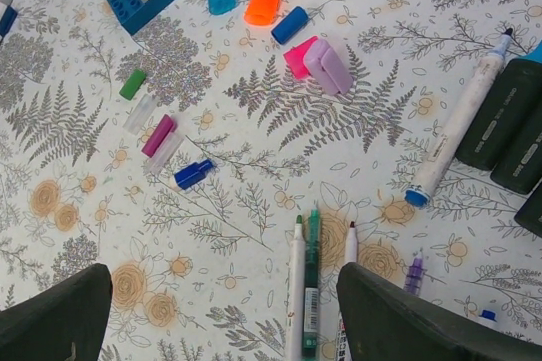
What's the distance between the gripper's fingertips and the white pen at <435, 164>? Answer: About 20.1 centimeters.
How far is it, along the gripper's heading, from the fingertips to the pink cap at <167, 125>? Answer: About 23.6 centimeters.
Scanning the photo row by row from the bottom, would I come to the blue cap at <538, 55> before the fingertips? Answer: No.
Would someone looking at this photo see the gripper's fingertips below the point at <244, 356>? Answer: No.
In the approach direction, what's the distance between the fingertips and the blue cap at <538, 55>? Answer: About 17.7 centimeters.
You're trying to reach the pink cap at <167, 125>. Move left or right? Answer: Left.
